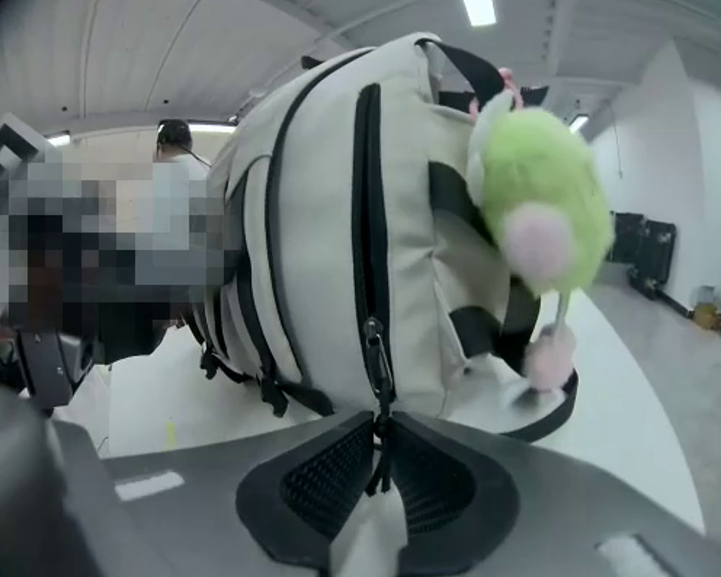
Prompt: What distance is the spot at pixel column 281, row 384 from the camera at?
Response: Looking through the camera, the spot at pixel column 281, row 384 is about 14.0cm away.

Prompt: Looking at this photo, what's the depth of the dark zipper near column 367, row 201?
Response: The dark zipper near column 367, row 201 is at a depth of 10.6cm.

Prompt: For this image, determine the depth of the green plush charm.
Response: From the lens, the green plush charm is about 5.6cm away.

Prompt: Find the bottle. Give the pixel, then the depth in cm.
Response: I can't spot any bottle.

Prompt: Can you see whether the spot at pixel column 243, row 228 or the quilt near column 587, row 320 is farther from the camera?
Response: This image doesn't seem to have a quilt in it.

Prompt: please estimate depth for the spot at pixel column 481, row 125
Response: Along the camera's viewing axis, the spot at pixel column 481, row 125 is 6.7cm out.

